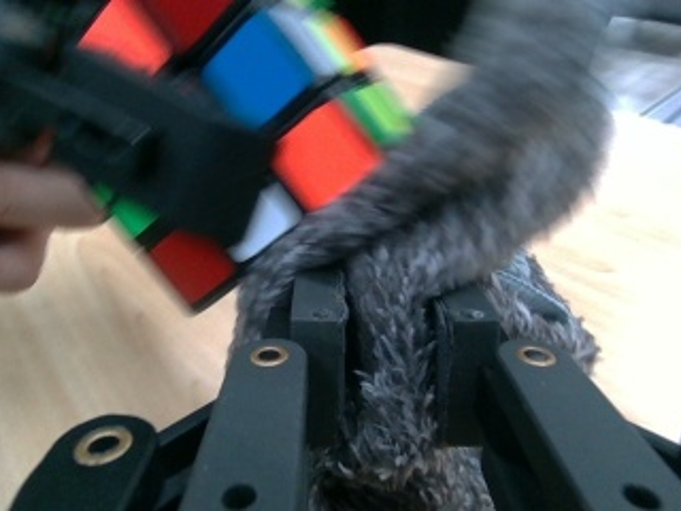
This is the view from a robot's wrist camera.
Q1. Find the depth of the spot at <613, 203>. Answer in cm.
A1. 33.0

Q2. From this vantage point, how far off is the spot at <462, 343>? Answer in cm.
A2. 7.4

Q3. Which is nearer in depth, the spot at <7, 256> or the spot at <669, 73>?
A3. spot at <7, 256>

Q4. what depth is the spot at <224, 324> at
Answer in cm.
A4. 24.1

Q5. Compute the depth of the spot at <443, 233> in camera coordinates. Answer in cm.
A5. 8.1

